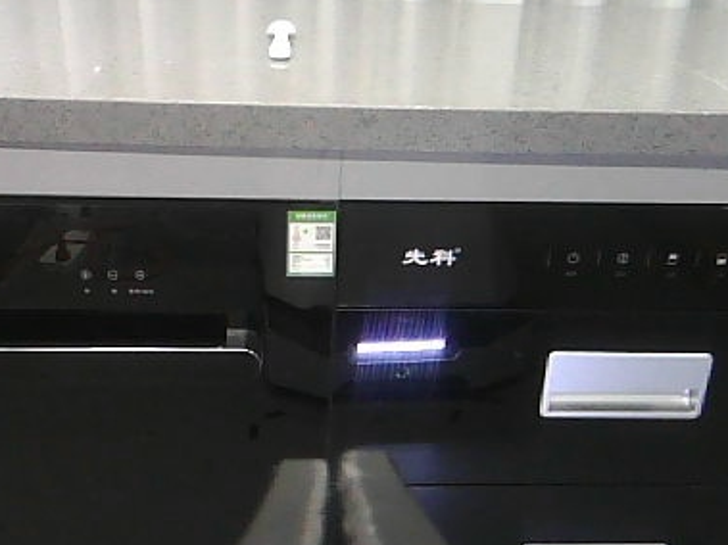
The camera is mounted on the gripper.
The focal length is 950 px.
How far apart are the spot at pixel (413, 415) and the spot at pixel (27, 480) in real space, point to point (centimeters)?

roughly 38.8 centimeters

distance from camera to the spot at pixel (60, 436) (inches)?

Its depth is about 36.5 inches.

